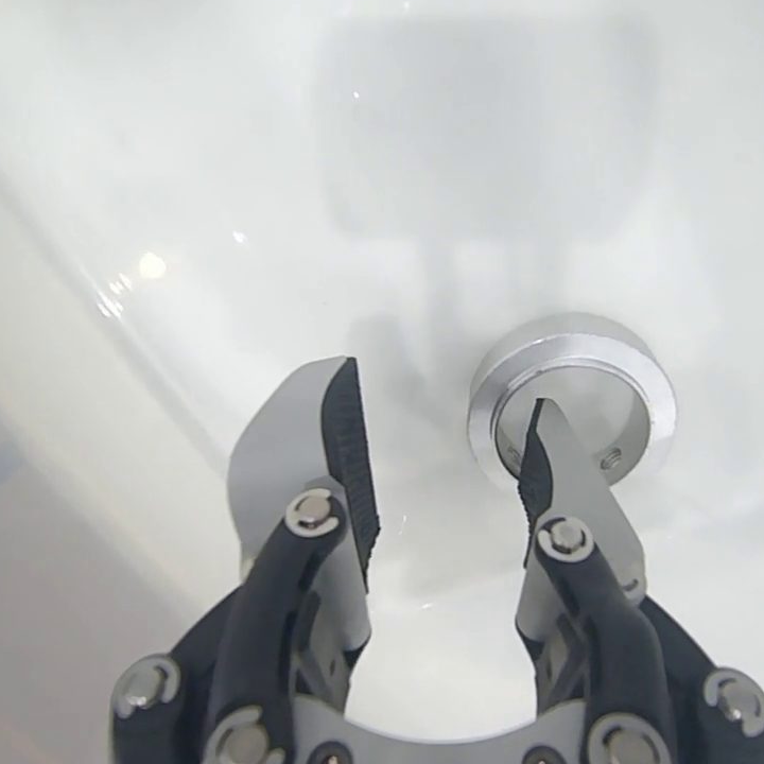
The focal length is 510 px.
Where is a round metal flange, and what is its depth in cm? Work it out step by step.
Pixel: (587, 362)
Edges: (469, 401), (674, 397)
Size in the image = √((674 − 469)² + (401 − 397)²) = 205 px
True size ≈ 4.8 cm
Depth = focal length × true size / size in the image = 510 × 4.8 / 205 = 11.9 cm
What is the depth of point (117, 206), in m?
0.121
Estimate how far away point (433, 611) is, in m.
0.178
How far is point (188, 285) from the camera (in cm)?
12.9
